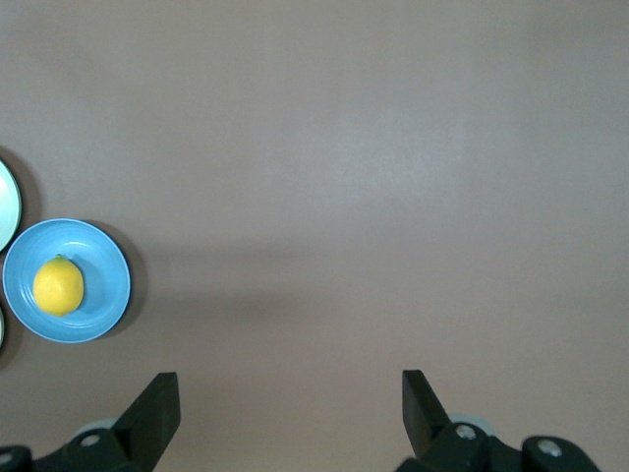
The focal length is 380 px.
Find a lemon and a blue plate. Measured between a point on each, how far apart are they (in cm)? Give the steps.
Lemon: pixel (58, 285), depth ≈ 55.4 cm
Blue plate: pixel (103, 276), depth ≈ 60.5 cm
Difference in the image plane ≈ 3.9 cm
Depth difference = 60.5 − 55.4 = 5.1 cm
Distance = √(difference in the image plane² + depth difference²) = √(3.9² + 5.1²) = 6.4 cm
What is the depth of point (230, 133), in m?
0.591
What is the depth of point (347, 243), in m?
0.608
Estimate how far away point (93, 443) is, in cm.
10.1
